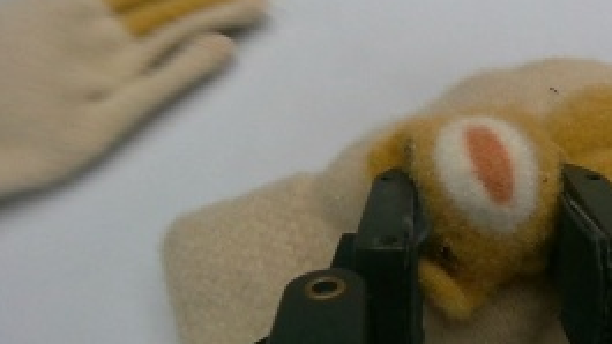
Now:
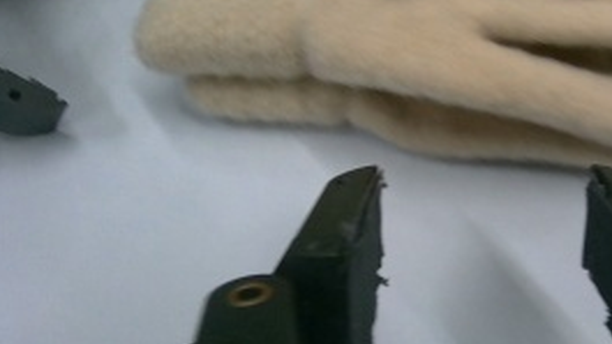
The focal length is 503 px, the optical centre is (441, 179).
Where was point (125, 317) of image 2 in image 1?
out of view
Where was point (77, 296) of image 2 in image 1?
out of view
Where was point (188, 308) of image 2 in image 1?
out of view
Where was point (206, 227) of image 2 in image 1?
out of view
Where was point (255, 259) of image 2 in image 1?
out of view
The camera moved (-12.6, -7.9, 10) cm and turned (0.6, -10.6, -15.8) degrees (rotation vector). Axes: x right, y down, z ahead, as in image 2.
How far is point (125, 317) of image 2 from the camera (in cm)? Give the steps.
Match in image 1: out of view, so can't triangulate
Depth ~ 12.8 cm
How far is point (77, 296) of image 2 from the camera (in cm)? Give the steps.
Match in image 1: out of view, so can't triangulate
Depth ~ 13.1 cm
